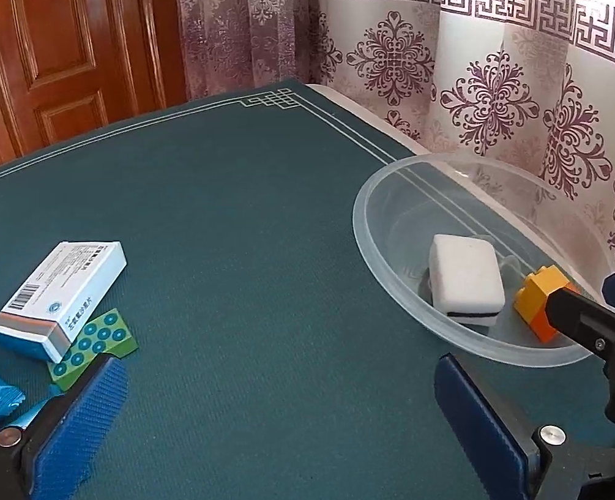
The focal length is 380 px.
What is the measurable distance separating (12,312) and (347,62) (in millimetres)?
513

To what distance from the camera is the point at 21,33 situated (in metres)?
0.606

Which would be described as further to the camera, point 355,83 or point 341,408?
point 355,83

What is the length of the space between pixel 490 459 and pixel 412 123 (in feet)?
1.843

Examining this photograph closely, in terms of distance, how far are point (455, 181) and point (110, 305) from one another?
32.4cm

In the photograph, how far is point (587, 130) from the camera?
259 millimetres

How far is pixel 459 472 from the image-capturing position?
0.165m

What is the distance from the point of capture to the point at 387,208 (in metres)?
0.305

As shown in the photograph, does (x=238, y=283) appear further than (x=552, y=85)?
No

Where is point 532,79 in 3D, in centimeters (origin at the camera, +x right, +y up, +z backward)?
(26.1, 19.3, -34.5)

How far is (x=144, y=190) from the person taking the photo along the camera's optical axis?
344mm

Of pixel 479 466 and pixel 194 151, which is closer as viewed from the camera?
pixel 479 466

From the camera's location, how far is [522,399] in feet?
0.638

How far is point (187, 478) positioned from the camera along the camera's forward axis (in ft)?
0.530

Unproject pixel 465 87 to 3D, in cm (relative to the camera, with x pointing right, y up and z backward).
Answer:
(16.8, 16.8, -34.3)

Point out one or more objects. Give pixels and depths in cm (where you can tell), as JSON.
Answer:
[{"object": "green studded brick", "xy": [94, 349]}, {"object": "orange-yellow brick", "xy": [538, 300], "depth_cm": 22.3}, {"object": "white medicine box", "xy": [60, 300], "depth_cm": 20.1}, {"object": "clear plastic bowl", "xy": [379, 257]}, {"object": "white sponge block", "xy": [464, 278], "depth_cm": 22.7}, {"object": "wooden door", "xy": [36, 0], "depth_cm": 57.8}]

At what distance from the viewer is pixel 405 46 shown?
48.6 cm

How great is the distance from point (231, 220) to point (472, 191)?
236mm
